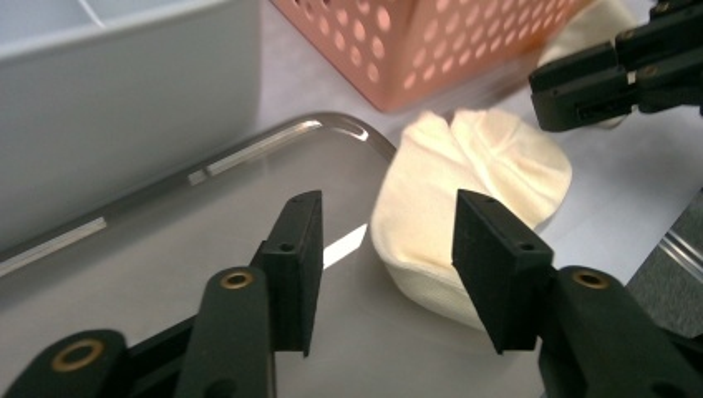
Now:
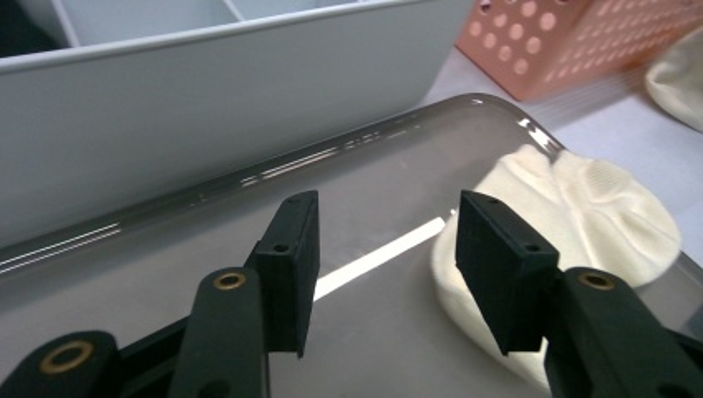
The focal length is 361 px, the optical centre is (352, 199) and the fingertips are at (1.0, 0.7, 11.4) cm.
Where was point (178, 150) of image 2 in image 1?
out of view
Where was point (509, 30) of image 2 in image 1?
[353, 29]
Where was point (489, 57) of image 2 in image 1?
[344, 60]
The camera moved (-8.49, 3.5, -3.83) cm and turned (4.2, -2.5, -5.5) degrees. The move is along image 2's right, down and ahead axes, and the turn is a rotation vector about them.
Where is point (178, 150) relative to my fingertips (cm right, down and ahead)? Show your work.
Match in image 1: out of view, so can't triangulate
Estimated depth ≈ 13.9 cm
Right of the camera = (x - centre x) × depth / focal length = (178 - 352) × 13.9 / 361 = -6.7 cm
Down from the camera = (y - centre y) × depth / focal length = (150 - 199) × 13.9 / 361 = -1.9 cm
Offset = (right, down, depth) - fingertips = (-6.7, -1.9, 13.9) - (1.0, 0.7, 11.4) = (-7.7, -2.6, 2.5) cm
Would the fingertips close on that exact spot? no
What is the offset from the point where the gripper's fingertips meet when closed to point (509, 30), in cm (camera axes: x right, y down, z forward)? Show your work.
Match in image 1: (353, 29)
Lens distortion: small
Corrected for the turn = (353, 29) rotated by (-4.2, 2.5, 5.5) degrees = (383, 62)
Shift in x = 383 - 509 = -126 px
Pixels from centre = 383 - 352 = 31 px
Depth = (focal length × move right - pixels from centre × move ahead) / shift = (361 × (-8.49) - 31 × (-3.83)) / (-126) = (-3064.89 - (-118.73)) / (-126) = -2946.16 / (-126) = 23.4 cm
Right of the camera ≈ 10.3 cm
Down from the camera ≈ -11.0 cm
Offset = (right, down, depth) - fingertips = (10.3, -11.0, 23.4) - (1.0, 0.7, 11.4) = (9.3, -11.7, 12.0) cm
Would the fingertips close on that exact spot? no
